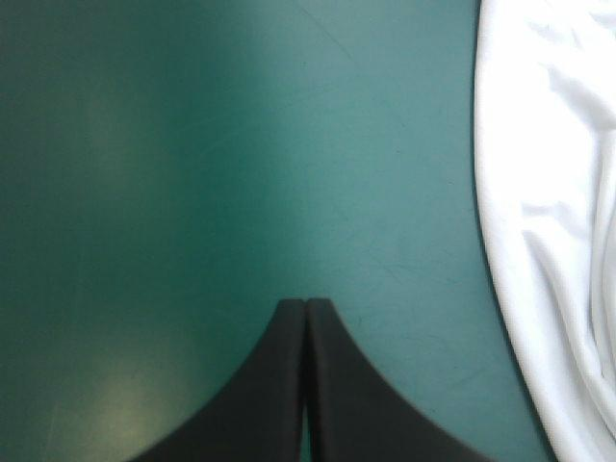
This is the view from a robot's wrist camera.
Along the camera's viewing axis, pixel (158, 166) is 380 millimeters out.
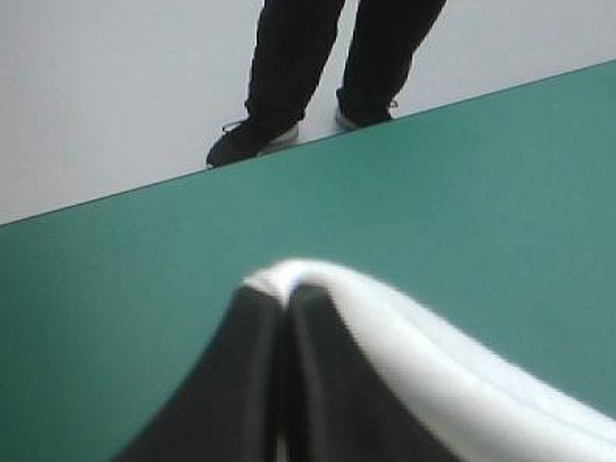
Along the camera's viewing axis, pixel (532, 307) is 675 millimeters out.
